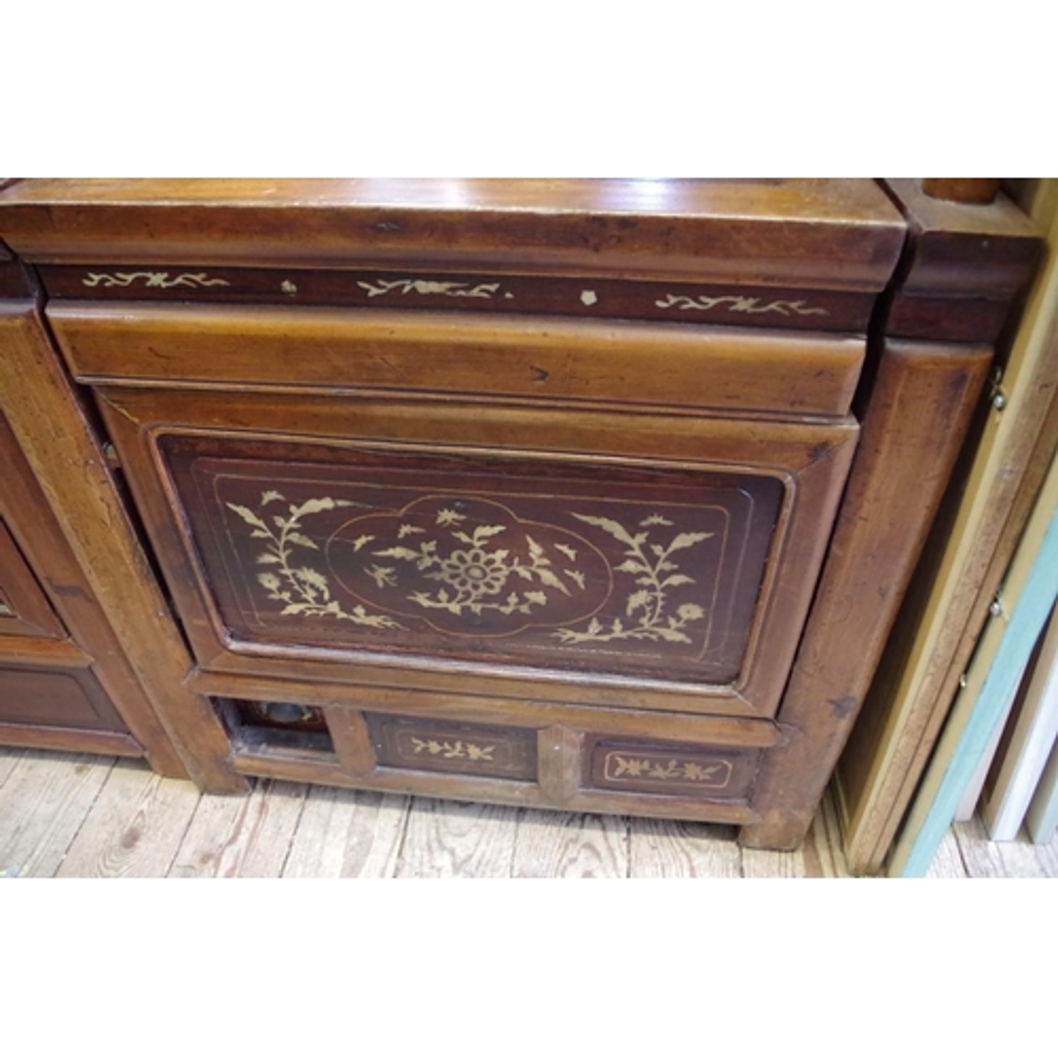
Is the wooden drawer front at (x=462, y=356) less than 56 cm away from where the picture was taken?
No
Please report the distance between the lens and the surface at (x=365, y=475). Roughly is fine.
Approximately 102 cm
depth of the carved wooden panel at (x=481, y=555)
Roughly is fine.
Approximately 106 cm
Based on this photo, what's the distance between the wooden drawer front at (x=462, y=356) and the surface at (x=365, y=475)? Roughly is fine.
Approximately 14 cm
